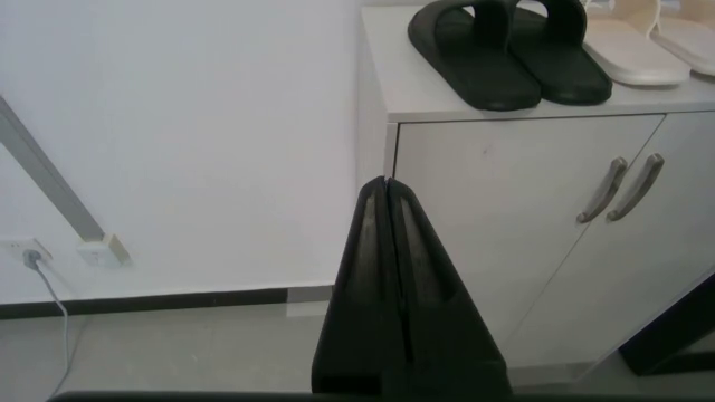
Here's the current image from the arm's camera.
1. Give a pixel on the black slippers, and its distance along the optical axis in centimeters.
(508,50), 35 centimetres
2. Would you say the surface at (307,317) is behind the surface at (341,159), depth-wise, from the camera's view?
yes
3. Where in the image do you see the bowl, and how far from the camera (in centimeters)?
I can't answer that: there isn't a bowl in the photo.
